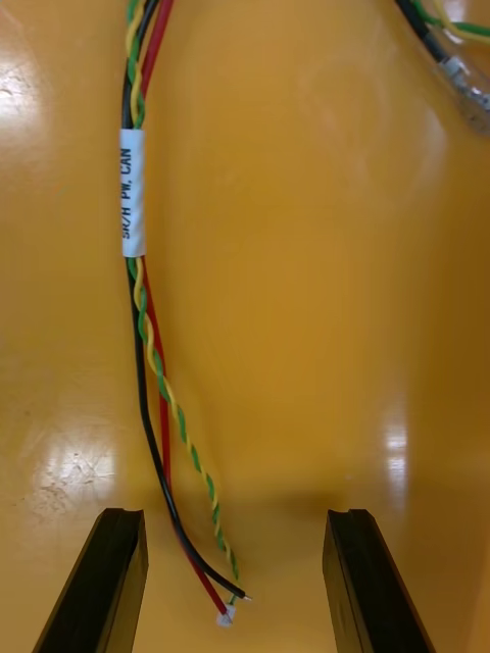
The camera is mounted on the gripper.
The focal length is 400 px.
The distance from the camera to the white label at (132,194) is 3.0 in.
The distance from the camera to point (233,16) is 2.9 in.
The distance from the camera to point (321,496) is 4.3 in.
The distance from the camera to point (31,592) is 4.8 in.
